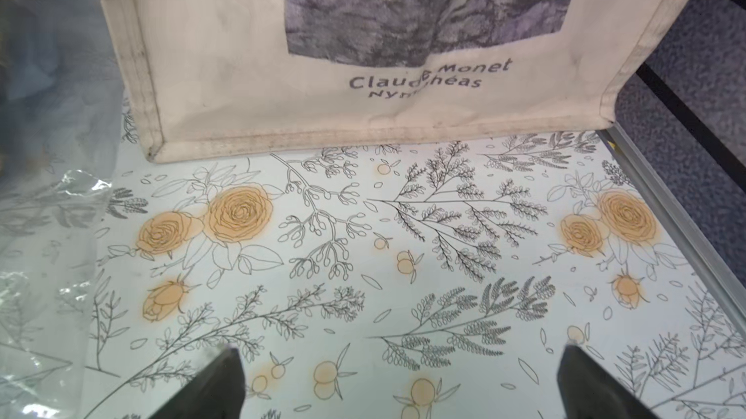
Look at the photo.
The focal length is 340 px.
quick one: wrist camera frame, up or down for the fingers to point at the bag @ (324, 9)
up
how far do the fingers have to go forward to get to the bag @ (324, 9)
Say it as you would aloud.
five inches
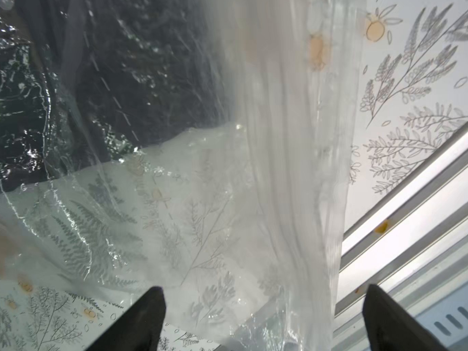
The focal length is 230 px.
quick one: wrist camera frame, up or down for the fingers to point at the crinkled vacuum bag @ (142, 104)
up
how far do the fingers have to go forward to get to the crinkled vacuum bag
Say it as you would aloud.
five inches
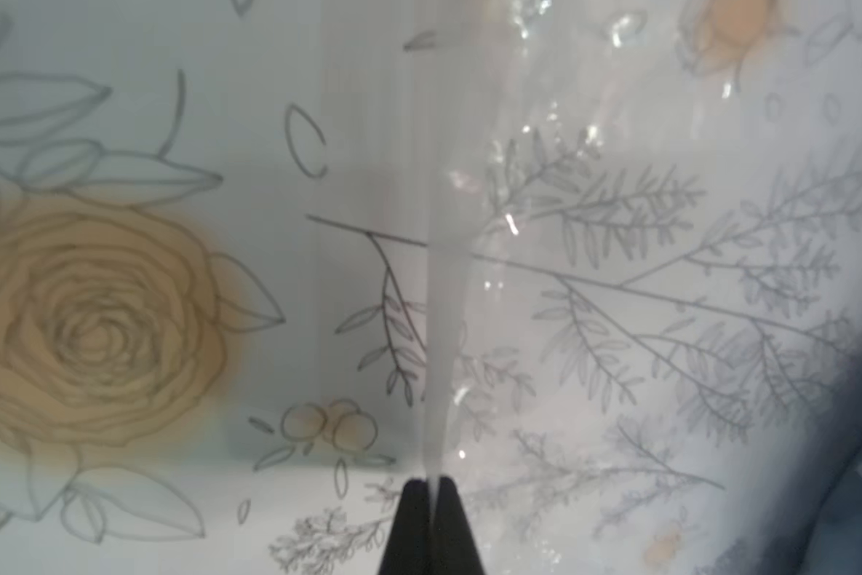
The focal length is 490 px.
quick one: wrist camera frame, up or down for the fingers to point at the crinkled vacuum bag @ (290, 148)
up
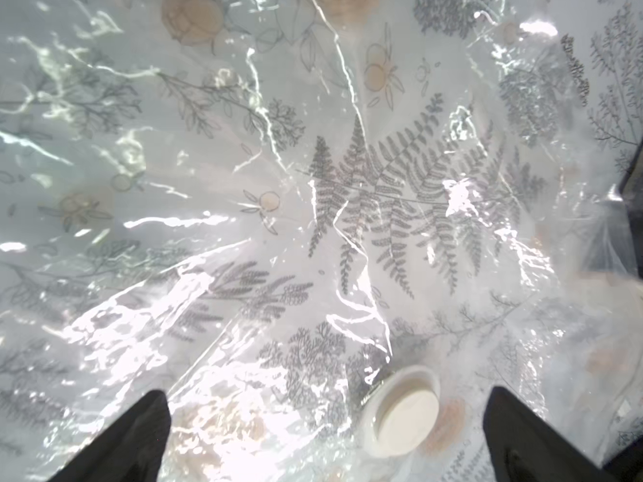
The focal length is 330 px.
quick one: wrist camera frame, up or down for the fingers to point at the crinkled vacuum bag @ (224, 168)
up
